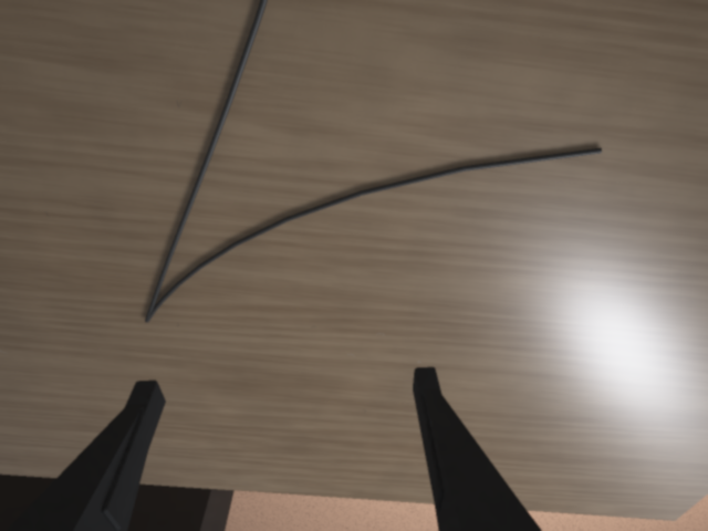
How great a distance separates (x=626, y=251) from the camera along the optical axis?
315mm

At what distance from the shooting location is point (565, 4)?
22.5 centimetres

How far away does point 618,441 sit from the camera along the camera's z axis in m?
0.457

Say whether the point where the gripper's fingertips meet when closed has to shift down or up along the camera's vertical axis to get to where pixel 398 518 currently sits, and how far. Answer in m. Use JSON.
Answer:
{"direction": "down", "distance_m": 1.427}

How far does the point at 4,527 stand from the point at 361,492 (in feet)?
4.638

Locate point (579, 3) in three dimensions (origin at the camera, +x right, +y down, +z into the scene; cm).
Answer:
(11.7, -13.6, 22.4)

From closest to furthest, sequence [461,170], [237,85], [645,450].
[237,85], [461,170], [645,450]

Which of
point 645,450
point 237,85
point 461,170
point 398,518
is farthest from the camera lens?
point 398,518

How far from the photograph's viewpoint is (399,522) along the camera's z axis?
2533 millimetres

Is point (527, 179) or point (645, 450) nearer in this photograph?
point (527, 179)

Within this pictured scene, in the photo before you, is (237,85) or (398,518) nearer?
(237,85)

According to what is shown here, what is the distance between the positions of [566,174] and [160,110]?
0.841 feet

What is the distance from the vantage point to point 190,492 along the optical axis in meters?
1.447

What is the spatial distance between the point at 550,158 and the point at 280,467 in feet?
1.400

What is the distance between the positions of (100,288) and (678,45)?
0.415 m

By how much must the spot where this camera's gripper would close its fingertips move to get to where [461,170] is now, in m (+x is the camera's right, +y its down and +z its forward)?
(0.087, -0.093, 0.155)

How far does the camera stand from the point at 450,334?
36.7 centimetres

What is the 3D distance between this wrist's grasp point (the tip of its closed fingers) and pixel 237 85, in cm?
19.2

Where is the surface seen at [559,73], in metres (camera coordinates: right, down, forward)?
(0.116, -0.108, 0.244)

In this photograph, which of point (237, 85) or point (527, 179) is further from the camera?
point (527, 179)

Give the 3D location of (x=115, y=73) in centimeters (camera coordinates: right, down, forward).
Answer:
(-13.6, -11.0, 24.7)

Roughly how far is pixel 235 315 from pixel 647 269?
322mm

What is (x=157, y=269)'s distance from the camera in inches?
12.98

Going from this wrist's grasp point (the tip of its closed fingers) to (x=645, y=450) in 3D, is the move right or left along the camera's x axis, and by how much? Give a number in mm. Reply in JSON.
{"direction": "right", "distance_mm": 332}

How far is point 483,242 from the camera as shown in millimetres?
312

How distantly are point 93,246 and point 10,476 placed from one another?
5.293 ft

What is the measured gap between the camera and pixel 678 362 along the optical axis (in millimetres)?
383
